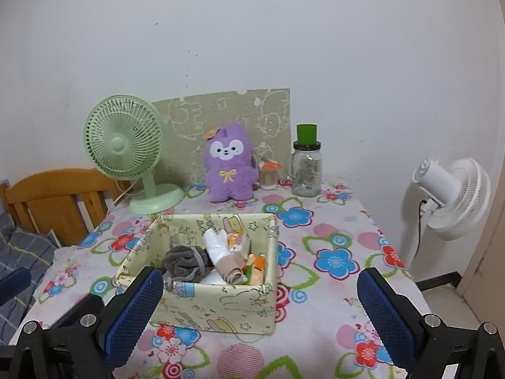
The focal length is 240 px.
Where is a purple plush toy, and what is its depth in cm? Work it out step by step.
Location: (227, 153)
Edge pixels: (205, 164), (251, 160)
Size in pixels = sqrt((251 - 205)**2 + (164 - 160)**2) = 46 px
Physical size ~ 12.5 cm
Distance = focal length * physical size / size in pixels = 240 * 12.5 / 46 = 65.2 cm
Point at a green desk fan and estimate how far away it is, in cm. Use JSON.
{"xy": [122, 136], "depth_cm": 45.9}
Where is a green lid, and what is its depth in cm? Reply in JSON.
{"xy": [305, 131], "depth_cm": 55.8}
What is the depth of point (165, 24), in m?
0.526
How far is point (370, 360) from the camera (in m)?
0.219
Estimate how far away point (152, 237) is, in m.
0.343
